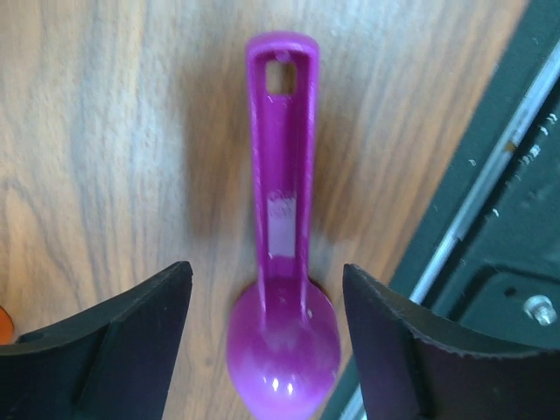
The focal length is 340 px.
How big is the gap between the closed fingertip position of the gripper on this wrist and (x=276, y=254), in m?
0.009

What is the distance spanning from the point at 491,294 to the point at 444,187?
0.07m

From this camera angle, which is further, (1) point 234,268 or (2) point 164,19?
(1) point 234,268

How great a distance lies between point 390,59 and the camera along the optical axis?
0.425ft

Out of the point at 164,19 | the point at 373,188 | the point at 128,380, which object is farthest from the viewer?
the point at 373,188

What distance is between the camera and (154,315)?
102 mm

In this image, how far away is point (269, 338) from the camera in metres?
0.15

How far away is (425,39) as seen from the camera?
12.7 centimetres

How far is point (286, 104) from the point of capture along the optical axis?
0.430 ft

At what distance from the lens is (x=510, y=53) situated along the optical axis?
13.1cm

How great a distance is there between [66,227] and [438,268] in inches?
7.28

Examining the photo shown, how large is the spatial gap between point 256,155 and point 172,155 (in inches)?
1.66

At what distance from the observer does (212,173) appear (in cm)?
14.7

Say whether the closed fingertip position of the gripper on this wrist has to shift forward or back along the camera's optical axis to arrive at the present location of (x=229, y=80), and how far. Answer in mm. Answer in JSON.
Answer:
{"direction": "back", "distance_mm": 18}

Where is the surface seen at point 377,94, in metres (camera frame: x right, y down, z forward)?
(0.037, -0.047, 0.135)

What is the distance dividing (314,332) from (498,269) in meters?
0.10

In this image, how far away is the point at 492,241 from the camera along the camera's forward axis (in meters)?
0.17

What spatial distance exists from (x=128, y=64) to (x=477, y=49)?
0.435 ft

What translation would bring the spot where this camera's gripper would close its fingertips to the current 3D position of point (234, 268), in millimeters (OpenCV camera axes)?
(-18, 3, 22)

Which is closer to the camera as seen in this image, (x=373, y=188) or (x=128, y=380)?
(x=128, y=380)

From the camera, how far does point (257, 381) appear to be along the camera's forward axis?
0.487ft

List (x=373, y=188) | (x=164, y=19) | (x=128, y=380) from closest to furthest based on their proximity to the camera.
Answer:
(x=128, y=380) → (x=164, y=19) → (x=373, y=188)

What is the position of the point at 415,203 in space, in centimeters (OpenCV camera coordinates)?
(6.1, -0.4, 15.9)

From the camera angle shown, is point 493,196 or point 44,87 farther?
point 493,196

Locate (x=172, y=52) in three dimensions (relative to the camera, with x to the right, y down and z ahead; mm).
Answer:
(-42, -59, 124)

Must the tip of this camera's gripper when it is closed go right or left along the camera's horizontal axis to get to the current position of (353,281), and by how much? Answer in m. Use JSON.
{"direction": "right", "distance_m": 0.033}

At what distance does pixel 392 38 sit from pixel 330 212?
2.96 inches
